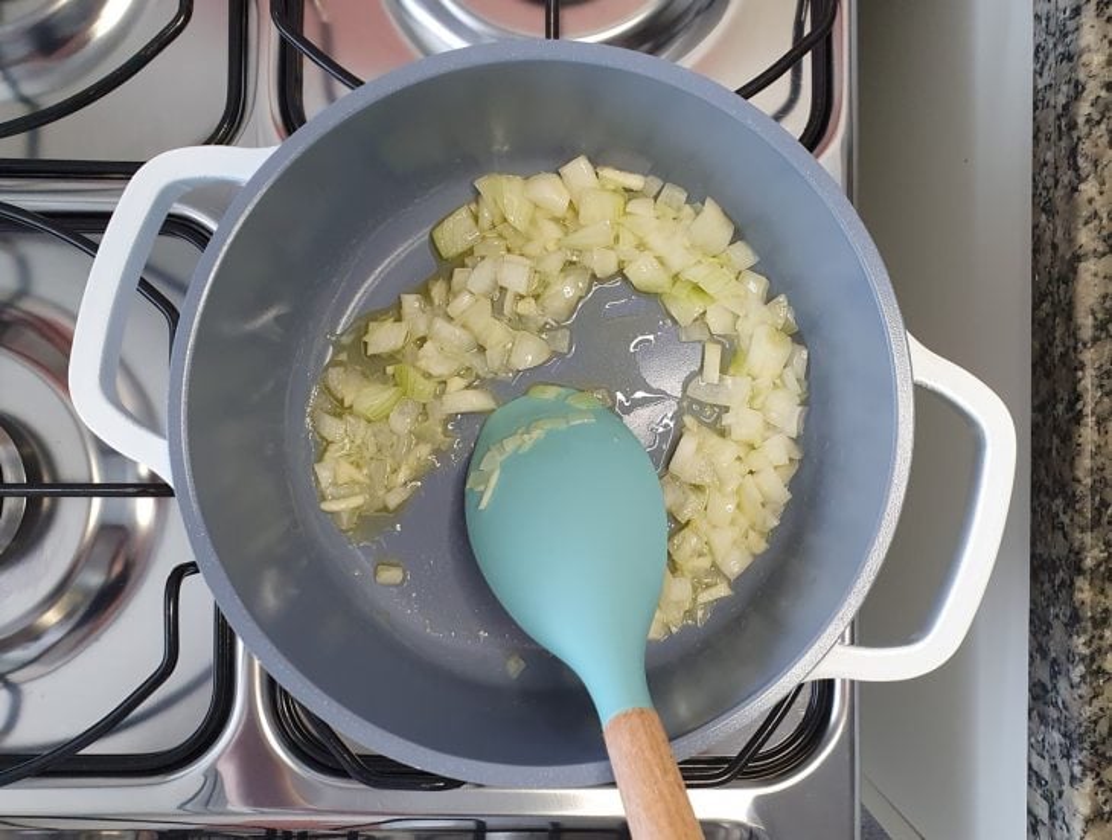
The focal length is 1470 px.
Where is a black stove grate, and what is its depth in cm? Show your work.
Location: (692, 770)
Endpoints: (290, 747), (820, 743)
Size in the image = √((820 − 290)² + (747 − 743)²) = 530 px
Real size ≈ 18.6 cm
Distance = focal length × real size ÷ size in the image = 1470 × 18.6 ÷ 530 = 51.6 cm
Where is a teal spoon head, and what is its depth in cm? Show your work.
Location: (571, 535)
Endpoints: (532, 392), (623, 709)
Size in the image = √((623 − 532)² + (709 − 392)²) = 330 px
Real size ≈ 11.6 cm
Distance = focal length × real size ÷ size in the image = 1470 × 11.6 ÷ 330 = 51.7 cm
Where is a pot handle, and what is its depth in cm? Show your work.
Location: (972, 540)
Endpoints: (905, 677), (987, 387)
Size in the image = √((987 − 905)² + (677 − 387)²) = 301 px
Real size ≈ 9.5 cm
Distance = focal length × real size ÷ size in the image = 1470 × 9.5 ÷ 301 = 46.4 cm
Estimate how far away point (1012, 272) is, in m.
0.53
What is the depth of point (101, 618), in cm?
52.2
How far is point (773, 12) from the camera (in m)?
0.53
